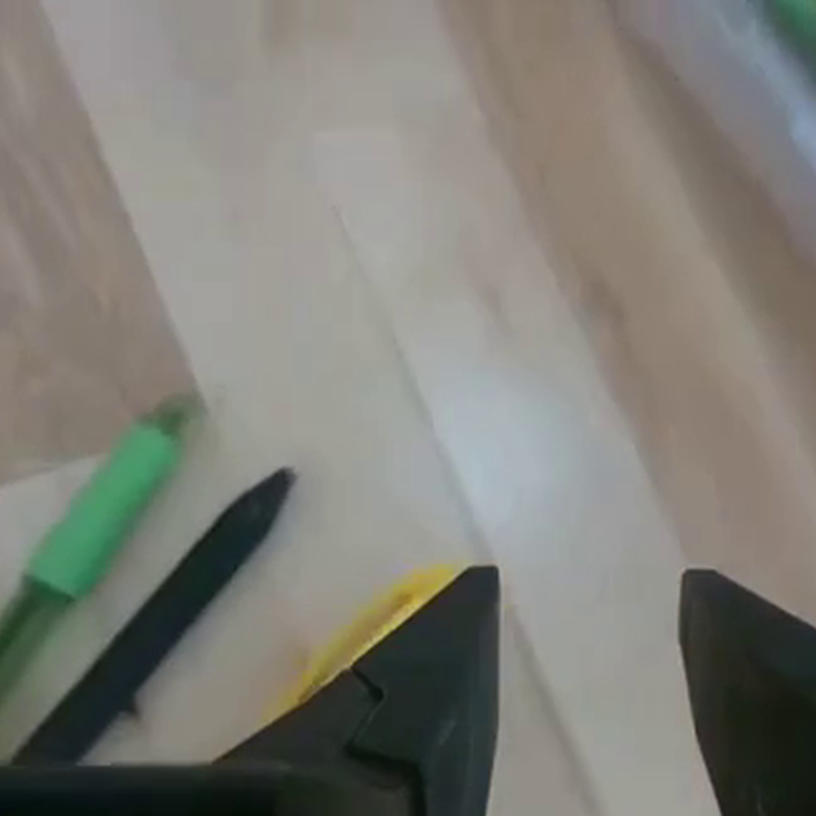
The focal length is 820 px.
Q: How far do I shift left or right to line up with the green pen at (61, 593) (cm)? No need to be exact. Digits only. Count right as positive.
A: -9
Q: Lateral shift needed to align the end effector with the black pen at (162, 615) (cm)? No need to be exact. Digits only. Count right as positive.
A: -8
